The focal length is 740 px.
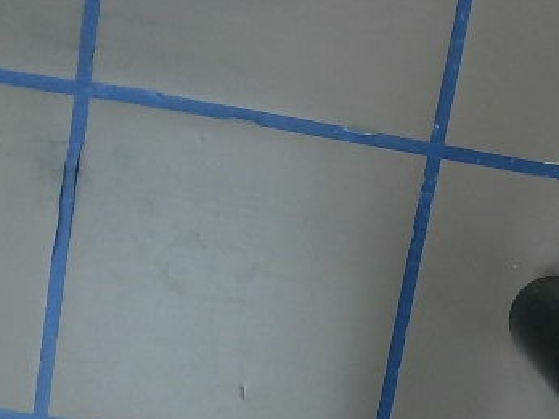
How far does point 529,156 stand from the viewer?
50.0 cm

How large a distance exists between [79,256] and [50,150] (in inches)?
2.92

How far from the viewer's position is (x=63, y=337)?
53.4cm

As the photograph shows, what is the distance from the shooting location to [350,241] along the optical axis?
0.514 m

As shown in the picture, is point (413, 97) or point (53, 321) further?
point (53, 321)

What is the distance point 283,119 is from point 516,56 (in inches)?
6.44

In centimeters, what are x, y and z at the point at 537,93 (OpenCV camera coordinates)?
(17.6, -7.9, 49.4)

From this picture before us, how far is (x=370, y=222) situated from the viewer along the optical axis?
1.680ft

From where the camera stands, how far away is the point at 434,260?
0.513m

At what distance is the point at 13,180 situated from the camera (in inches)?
20.52

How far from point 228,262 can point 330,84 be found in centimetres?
14.1

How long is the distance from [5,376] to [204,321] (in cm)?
14.4

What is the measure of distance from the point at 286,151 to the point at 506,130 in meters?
0.152

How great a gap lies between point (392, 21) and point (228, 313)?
23.0 cm

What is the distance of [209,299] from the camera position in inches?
20.67

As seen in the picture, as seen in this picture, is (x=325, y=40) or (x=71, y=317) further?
(x=71, y=317)

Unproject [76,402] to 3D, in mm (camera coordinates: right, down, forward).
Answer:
(-142, 136, 540)

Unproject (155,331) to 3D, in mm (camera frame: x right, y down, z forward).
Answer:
(-86, 85, 530)

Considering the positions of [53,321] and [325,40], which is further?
[53,321]

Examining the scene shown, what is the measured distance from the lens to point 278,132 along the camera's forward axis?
50.7cm

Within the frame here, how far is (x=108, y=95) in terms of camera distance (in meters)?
0.510
